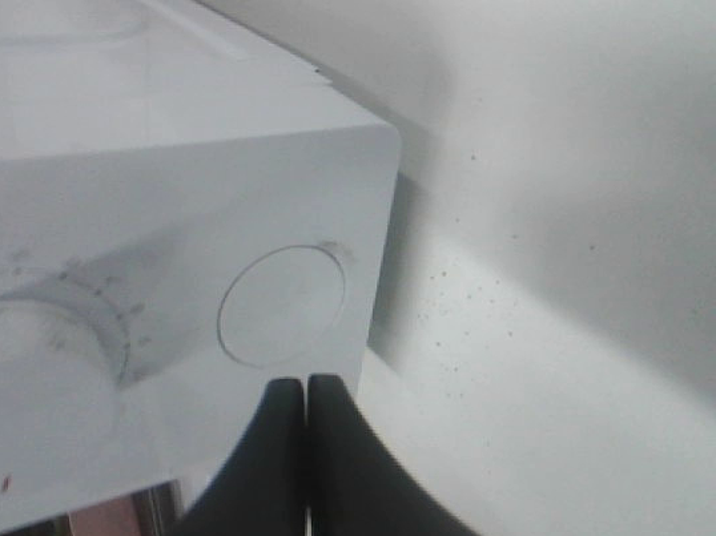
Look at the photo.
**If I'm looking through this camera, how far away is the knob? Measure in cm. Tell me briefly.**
Approximately 11.7 centimeters.

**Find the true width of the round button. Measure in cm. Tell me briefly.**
About 3.4 centimeters, judging by the image.

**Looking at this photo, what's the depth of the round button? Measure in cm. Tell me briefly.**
It's roughly 16.1 centimeters from the lens.

